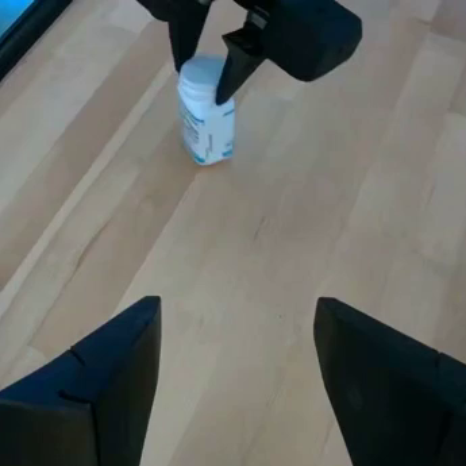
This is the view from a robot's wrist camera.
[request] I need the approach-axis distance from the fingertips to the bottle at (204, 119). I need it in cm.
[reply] ~28.1 centimetres
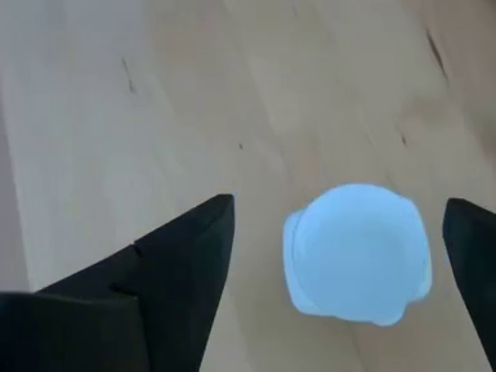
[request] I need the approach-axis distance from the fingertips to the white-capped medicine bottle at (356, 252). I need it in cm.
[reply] ~0.6 centimetres
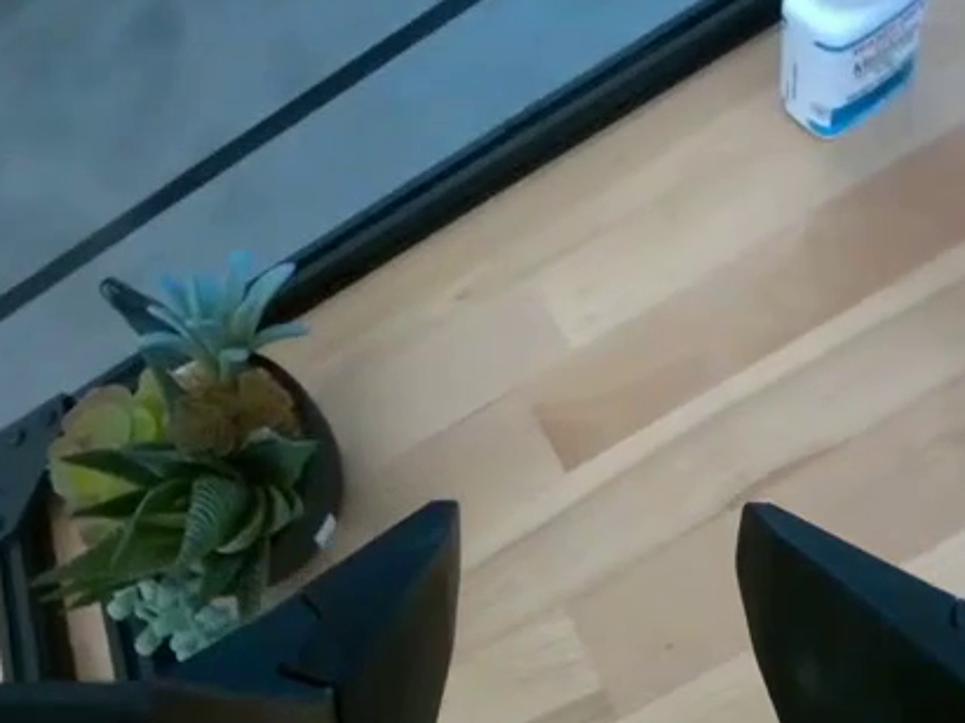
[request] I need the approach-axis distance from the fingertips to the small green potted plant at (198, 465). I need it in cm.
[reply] ~13.6 centimetres
